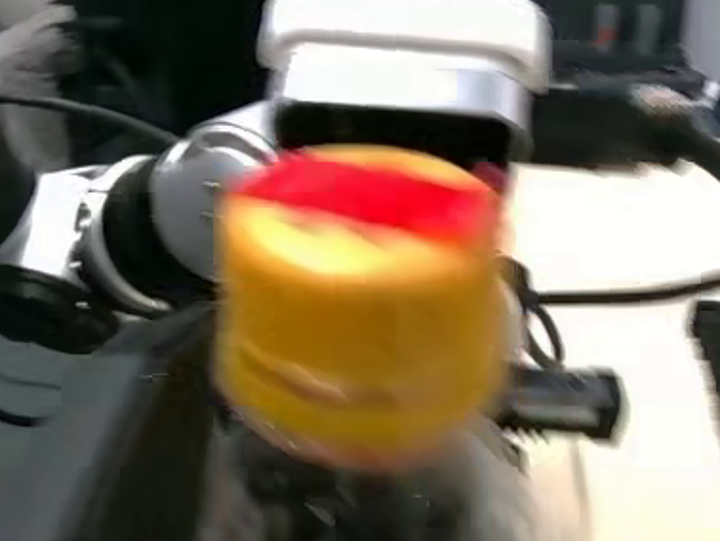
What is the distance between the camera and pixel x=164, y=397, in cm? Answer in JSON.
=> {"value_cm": 7.7}
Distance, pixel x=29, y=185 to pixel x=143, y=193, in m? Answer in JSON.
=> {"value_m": 0.068}
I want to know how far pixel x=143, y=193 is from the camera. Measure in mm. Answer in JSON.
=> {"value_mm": 283}
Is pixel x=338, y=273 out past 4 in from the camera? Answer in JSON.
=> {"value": false}
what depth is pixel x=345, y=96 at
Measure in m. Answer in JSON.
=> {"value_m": 0.121}
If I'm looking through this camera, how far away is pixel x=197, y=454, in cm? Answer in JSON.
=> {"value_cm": 8.3}
